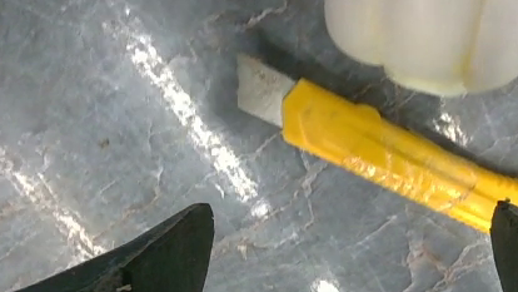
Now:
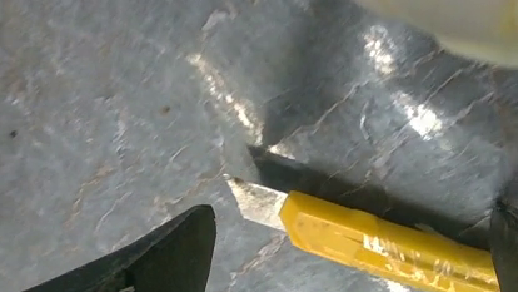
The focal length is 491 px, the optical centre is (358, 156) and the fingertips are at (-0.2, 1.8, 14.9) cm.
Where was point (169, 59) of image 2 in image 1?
[120, 96]
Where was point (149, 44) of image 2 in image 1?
[102, 81]
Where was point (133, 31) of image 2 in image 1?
[86, 69]
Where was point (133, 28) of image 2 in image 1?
[87, 66]
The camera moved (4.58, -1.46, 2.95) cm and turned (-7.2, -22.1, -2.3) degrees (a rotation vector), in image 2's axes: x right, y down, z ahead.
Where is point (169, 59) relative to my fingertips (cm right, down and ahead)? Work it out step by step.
Match in image 1: (120, 96)
Lens distortion: small
Corrected for the turn = (120, 96) rotated by (7.2, 22.1, 2.3) degrees = (327, 35)
Disparity in x = 327 - 169 = 158 px
Pixels from centre = 327 - 358 = -31 px
Depth = (focal length * move right - pixels from centre * move ahead) / disparity = (491 * 4.58 - (-31) * 2.95) / 158 = (2248.78 - (-91.45)) / 158 = 2340.23 / 158 = 14.8 cm
Right of the camera = (x - centre x) * depth / focal length = (169 - 358) * 14.8 / 491 = -5.7 cm
Down from the camera = (y - centre y) * depth / focal length = (59 - 156) * 14.8 / 491 = -2.9 cm
From the fingertips = (right, down, depth) - fingertips = (-5.7, -2.9, 14.8) - (-0.2, 1.8, 14.9) = (-5.5, -4.7, -0.1) cm
Between the fingers? no
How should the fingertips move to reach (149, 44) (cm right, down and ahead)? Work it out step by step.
Match in image 1: (102, 81)
Lens distortion: small
Corrected for the turn = (102, 81) rotated by (7.2, 22.1, 2.3) degrees = (312, 22)
Disparity in x = 312 - 149 = 163 px
Pixels from centre = 312 - 358 = -46 px
Depth = (focal length * move right - pixels from centre * move ahead) / disparity = (491 * 4.58 - (-46) * 2.95) / 163 = (2248.78 - (-135.7)) / 163 = 2384.48 / 163 = 14.6 cm
Right of the camera = (x - centre x) * depth / focal length = (149 - 358) * 14.6 / 491 = -6.2 cm
Down from the camera = (y - centre y) * depth / focal length = (44 - 156) * 14.6 / 491 = -3.3 cm
From the fingertips = (right, down, depth) - fingertips = (-6.2, -3.3, 14.6) - (-0.2, 1.8, 14.9) = (-6.0, -5.1, -0.3) cm
Between the fingers? no
